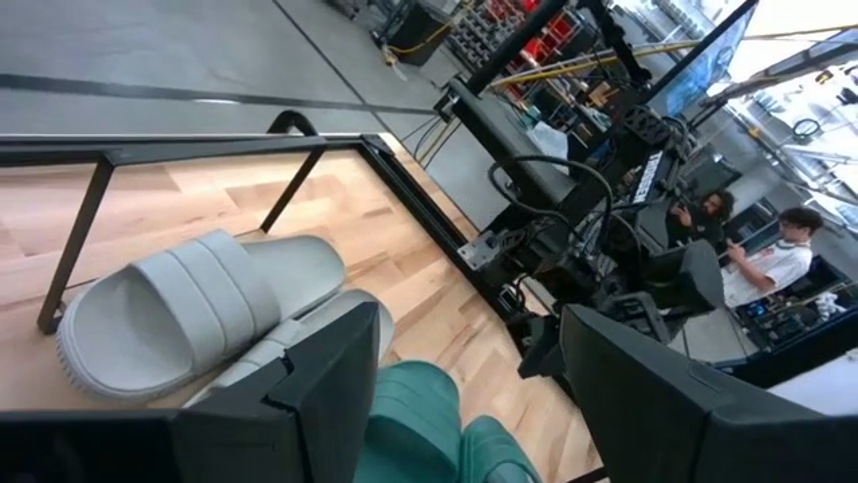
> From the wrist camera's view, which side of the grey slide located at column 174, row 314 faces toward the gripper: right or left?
right
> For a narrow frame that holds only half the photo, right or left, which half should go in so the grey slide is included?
left
